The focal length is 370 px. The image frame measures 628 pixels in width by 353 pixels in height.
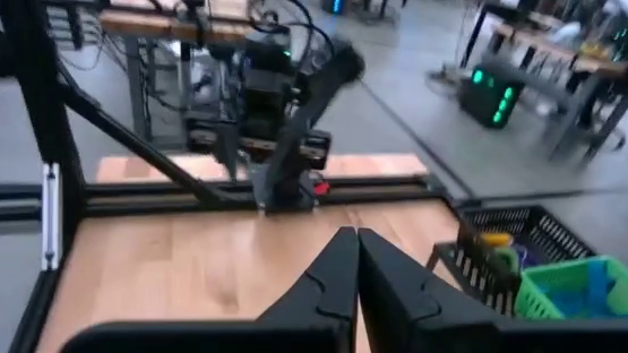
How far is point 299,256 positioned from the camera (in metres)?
0.624

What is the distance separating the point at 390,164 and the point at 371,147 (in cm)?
176.1

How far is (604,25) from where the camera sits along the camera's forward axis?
2.856 meters

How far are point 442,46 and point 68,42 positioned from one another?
443.0cm

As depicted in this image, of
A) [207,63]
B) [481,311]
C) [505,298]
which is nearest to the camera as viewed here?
[481,311]

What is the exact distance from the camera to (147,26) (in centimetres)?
155.4

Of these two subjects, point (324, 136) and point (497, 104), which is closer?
point (324, 136)

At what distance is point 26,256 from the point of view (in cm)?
54.7

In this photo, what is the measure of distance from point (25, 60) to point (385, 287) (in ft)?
1.850

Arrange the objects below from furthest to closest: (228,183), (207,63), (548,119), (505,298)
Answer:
(548,119) → (207,63) → (228,183) → (505,298)

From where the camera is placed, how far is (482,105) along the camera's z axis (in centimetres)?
337.4

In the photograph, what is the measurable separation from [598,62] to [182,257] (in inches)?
126.28

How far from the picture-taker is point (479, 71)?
133.38 inches

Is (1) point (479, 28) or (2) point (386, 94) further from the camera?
(1) point (479, 28)

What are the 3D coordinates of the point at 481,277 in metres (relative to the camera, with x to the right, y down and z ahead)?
(0.212, 0.128, 0.456)

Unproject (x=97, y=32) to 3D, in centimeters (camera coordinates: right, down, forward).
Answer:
(-94.0, -62.8, 163.0)

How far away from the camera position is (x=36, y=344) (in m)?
0.445

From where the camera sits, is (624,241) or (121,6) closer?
(121,6)

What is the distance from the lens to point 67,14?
1.560 metres

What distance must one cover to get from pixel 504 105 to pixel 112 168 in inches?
130.13

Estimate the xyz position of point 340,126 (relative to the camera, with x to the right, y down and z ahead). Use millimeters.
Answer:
(202, -385, 2833)

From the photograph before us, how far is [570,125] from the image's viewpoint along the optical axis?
2.891 meters

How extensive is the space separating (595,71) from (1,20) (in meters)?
3.323
